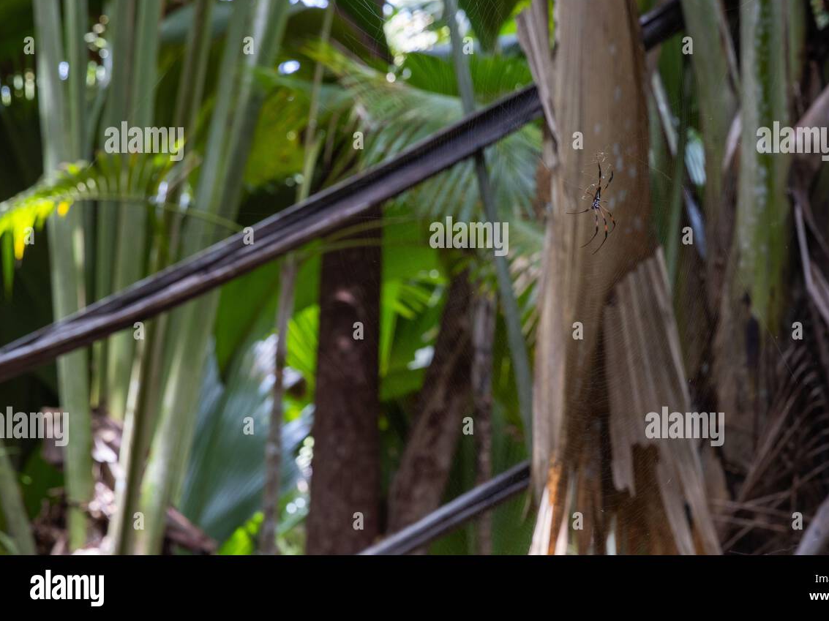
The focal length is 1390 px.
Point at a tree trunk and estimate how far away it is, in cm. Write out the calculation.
Position in the image: (345, 402)
Endpoints: (339, 554), (371, 214)
Size in the image = sqrt((371 - 339)^2 + (554 - 214)^2) = 342 px
Physical size ≈ 99.6 cm
Distance from the camera = focal length * physical size / size in the image = 1390 * 99.6 / 342 = 404.8 cm
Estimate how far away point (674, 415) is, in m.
2.258
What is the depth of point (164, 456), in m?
3.079
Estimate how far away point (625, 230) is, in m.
2.213
